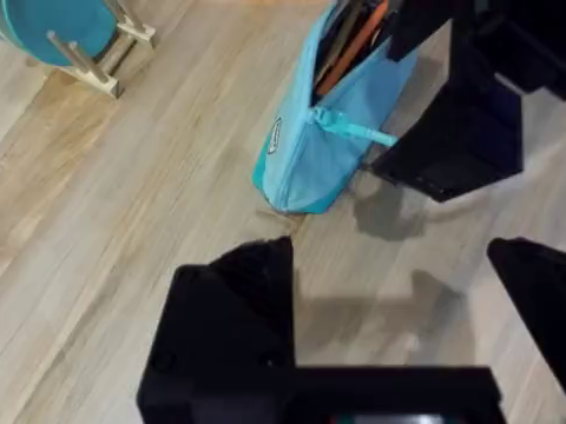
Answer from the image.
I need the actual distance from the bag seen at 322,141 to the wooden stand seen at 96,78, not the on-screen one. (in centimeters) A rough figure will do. 25cm.
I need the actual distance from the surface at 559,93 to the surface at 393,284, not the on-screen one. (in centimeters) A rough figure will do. 22cm.
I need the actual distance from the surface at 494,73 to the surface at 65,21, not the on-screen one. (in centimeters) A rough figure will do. 39cm.
